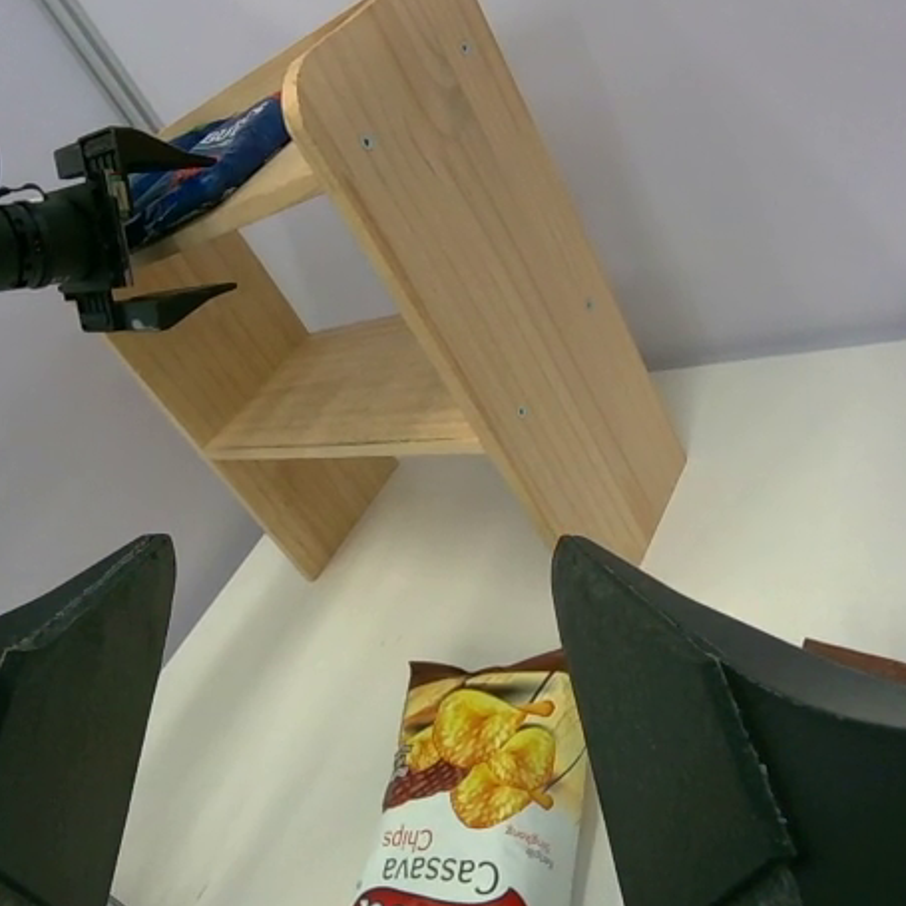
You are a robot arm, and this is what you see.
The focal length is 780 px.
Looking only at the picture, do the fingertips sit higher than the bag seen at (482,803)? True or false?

true

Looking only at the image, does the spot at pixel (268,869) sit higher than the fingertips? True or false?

false

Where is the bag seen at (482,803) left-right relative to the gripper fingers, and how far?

2.9 in to the right

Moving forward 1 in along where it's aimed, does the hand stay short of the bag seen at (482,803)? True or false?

true

